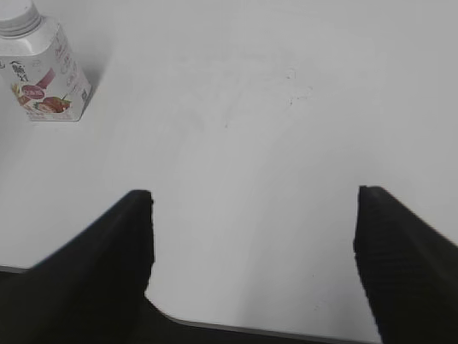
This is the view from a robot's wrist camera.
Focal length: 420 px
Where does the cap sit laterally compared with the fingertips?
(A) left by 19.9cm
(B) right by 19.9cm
A
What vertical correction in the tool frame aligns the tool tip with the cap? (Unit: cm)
up by 1.5cm
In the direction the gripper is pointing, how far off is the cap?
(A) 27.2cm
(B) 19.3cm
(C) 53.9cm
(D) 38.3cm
A
